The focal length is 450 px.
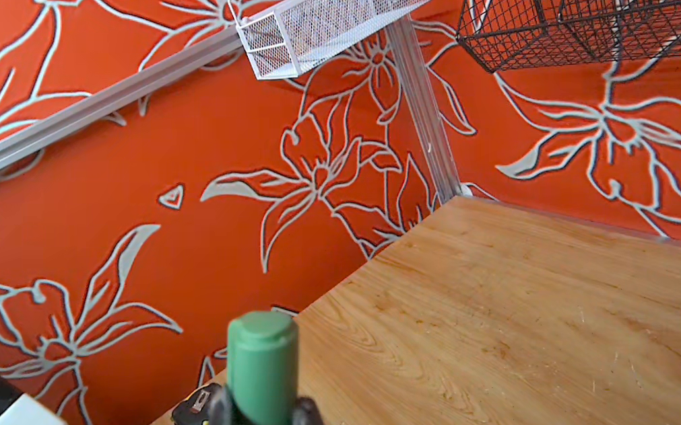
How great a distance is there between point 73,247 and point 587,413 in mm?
629

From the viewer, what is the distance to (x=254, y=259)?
76.3 centimetres

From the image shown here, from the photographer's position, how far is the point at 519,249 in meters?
0.724

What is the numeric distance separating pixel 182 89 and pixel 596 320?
0.595 metres

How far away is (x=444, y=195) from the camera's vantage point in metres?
0.945

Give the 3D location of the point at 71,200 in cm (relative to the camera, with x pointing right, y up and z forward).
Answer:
(-38.0, 1.5, 58.5)

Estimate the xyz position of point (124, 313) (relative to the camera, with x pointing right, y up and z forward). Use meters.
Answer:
(-0.329, -0.143, 0.657)

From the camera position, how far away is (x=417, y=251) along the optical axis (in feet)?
2.650

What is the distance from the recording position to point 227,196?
0.715m

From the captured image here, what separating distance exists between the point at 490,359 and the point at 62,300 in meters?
0.564

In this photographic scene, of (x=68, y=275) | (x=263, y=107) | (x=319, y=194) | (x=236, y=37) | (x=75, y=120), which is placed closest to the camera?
(x=75, y=120)

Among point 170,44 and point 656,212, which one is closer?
point 170,44

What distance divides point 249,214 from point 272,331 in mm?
670

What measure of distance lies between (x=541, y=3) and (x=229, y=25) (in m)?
0.429

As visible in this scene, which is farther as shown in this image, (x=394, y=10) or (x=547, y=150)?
(x=547, y=150)

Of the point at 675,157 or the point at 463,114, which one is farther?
the point at 463,114

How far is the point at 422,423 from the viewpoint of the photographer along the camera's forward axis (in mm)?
534

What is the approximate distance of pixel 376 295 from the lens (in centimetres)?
74.1

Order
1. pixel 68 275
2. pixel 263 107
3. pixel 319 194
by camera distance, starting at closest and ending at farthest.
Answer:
pixel 68 275
pixel 263 107
pixel 319 194

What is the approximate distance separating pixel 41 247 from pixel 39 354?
0.144m

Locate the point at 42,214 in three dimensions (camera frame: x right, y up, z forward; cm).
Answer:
(-41.2, -0.3, 56.8)

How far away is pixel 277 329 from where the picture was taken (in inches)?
3.48

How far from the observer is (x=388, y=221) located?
90.6 cm
